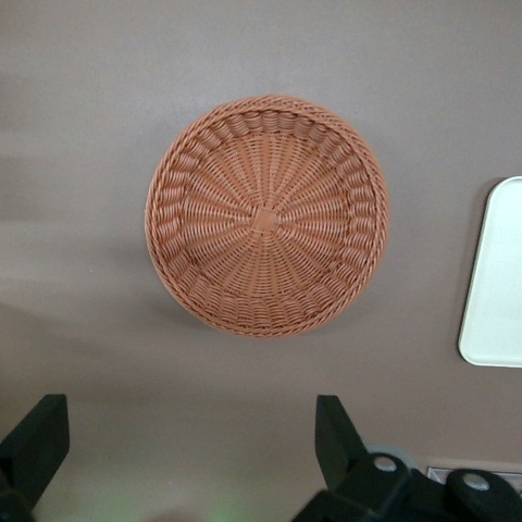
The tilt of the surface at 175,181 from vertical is 31 degrees.
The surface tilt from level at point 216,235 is 5 degrees.
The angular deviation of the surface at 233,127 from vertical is 34 degrees.
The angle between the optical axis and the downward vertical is 13 degrees.
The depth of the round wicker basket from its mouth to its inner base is 0.056 m.
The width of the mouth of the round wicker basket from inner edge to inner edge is 0.274 m.
